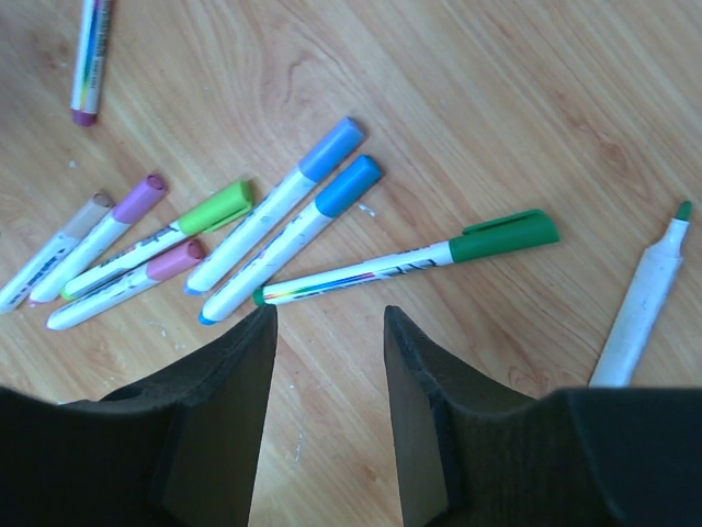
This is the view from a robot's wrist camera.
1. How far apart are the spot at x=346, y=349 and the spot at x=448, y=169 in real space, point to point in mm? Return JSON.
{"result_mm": 100}
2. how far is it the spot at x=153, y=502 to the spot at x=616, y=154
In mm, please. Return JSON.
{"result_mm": 182}
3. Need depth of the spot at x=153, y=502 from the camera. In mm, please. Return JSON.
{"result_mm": 61}
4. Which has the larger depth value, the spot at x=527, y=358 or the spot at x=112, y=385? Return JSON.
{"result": "spot at x=112, y=385"}
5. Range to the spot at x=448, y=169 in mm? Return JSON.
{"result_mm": 181}
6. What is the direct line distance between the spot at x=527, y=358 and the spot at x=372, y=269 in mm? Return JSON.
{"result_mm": 80}
